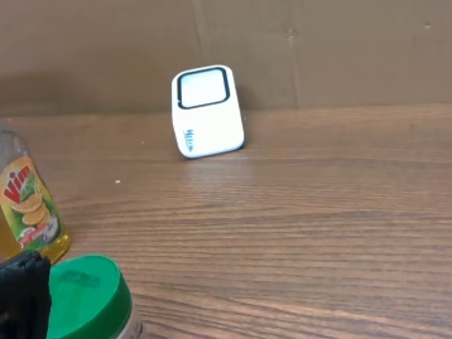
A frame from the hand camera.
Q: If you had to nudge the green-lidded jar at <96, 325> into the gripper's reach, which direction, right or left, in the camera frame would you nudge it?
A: right
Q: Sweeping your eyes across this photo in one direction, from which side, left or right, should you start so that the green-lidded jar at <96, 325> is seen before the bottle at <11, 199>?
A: right
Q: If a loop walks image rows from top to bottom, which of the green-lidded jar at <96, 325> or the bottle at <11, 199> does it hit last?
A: the green-lidded jar
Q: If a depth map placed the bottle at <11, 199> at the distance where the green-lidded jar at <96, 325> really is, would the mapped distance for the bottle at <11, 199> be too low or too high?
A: too low
